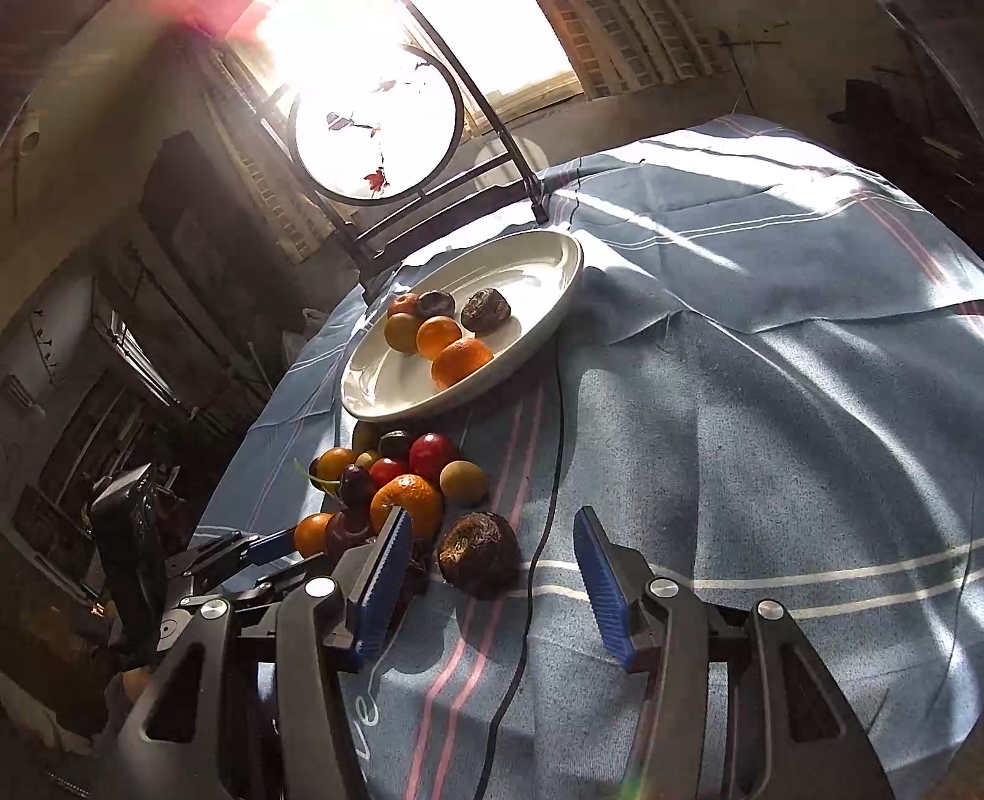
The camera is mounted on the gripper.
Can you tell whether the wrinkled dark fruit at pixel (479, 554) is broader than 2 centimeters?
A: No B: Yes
B
